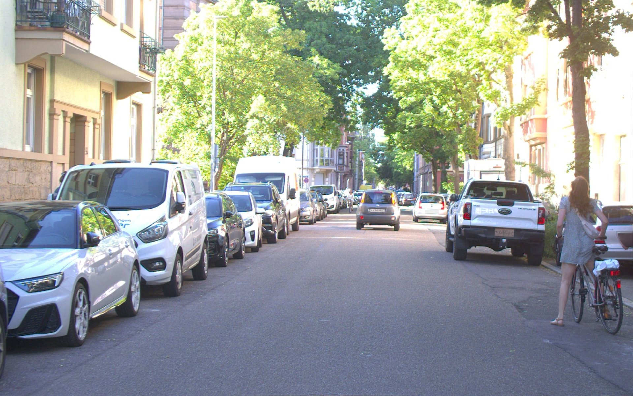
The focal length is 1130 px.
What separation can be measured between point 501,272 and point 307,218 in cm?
1944

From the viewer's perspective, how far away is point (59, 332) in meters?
10.6

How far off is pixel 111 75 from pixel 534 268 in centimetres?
1263

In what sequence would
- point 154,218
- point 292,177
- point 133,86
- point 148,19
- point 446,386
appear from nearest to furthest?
point 446,386
point 154,218
point 148,19
point 133,86
point 292,177

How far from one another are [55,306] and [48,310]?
91 mm

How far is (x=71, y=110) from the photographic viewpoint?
25717 mm

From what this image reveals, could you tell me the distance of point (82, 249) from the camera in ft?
37.8

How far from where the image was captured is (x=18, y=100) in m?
22.5

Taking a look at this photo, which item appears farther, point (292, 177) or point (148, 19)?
point (292, 177)

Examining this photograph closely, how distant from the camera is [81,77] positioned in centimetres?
2649

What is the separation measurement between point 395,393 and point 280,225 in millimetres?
23094

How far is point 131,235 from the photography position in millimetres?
13507

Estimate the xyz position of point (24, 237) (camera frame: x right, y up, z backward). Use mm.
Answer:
(-3497, -520, -13646)

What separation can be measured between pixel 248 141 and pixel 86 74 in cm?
3091

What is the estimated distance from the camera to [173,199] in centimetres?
1636

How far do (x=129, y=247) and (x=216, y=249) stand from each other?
6.60 m

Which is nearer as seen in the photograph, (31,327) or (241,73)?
(31,327)

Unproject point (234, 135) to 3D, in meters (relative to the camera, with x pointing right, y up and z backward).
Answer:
(-3.98, 2.87, -56.06)

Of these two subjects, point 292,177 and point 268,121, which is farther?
point 268,121

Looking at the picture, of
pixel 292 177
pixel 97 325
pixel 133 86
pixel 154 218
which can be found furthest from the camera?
pixel 292 177

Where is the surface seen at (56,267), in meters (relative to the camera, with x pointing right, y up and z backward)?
(-2.46, -0.69, -10.77)

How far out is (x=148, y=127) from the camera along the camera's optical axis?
35.0 meters

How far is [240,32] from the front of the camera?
5331cm
